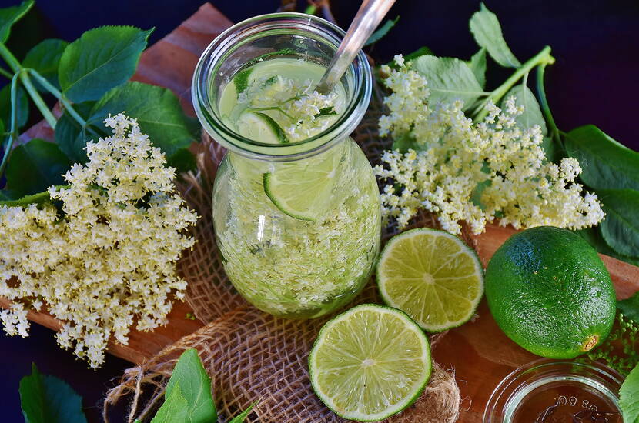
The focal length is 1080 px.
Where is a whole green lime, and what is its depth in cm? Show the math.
Pixel: (550, 292)
Opposite edges: (506, 241), (596, 344)
Size in the image = sqrt((596 - 506)^2 + (344 - 241)^2) = 137 px
Actual size ≈ 5.7 cm
Distance = focal length * actual size / size in the image = 1080 * 5.7 / 137 = 44.9 cm
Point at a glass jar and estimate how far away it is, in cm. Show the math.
Pixel: (286, 174)
Opposite edges: (268, 15), (312, 315)
Size in the image = sqrt((312 - 268)^2 + (315 - 15)^2) = 303 px
Actual size ≈ 12.0 cm
Distance = focal length * actual size / size in the image = 1080 * 12.0 / 303 = 42.8 cm
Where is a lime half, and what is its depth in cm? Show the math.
Pixel: (431, 278)
Opposite edges: (385, 247), (476, 308)
Size in the image = sqrt((476 - 385)^2 + (308 - 247)^2) = 110 px
Actual size ≈ 4.9 cm
Distance = focal length * actual size / size in the image = 1080 * 4.9 / 110 = 48.1 cm
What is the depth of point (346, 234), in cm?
43.4
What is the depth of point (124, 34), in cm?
49.7
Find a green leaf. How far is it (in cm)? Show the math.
Pixel: (147, 114)
Opposite edges: (102, 97), (192, 135)
Size in the image = sqrt((192 - 102)^2 + (135 - 97)^2) = 98 px
Actual size ≈ 4.4 cm
Distance = focal length * actual size / size in the image = 1080 * 4.4 / 98 = 48.5 cm
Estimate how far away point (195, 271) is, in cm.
50.2
